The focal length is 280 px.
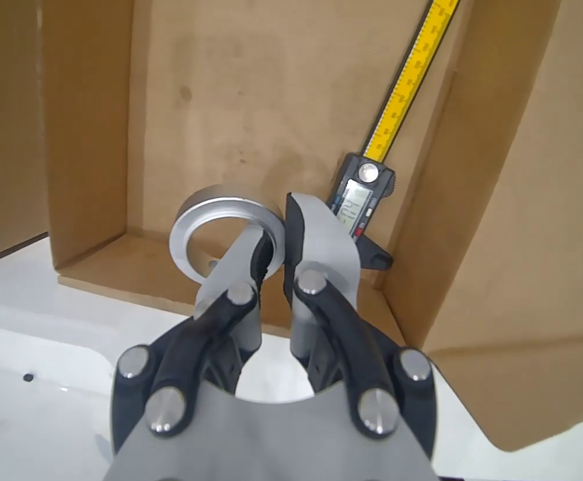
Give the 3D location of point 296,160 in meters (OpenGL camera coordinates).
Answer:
(0.004, 0.053, -0.183)

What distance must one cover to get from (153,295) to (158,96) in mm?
127

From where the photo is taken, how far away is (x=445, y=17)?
5.67 inches

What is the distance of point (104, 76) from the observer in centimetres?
14.7

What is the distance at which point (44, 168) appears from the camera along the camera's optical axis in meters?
0.129

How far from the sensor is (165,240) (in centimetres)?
20.8

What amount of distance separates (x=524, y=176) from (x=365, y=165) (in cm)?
7.7

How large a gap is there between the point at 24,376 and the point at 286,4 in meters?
0.417

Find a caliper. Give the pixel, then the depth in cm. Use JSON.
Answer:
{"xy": [419, 53], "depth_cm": 15.2}

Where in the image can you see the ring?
[198,222]

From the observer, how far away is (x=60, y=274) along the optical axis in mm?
148

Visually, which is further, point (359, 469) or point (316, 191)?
point (316, 191)

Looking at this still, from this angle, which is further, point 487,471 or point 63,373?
point 487,471

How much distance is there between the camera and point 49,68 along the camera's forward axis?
0.114m

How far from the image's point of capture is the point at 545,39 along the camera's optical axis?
0.101 metres

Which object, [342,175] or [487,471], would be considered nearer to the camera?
[342,175]

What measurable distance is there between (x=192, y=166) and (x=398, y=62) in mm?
146

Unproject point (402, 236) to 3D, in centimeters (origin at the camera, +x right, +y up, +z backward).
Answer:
(7.6, 0.3, -19.3)

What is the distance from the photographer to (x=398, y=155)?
0.179 metres
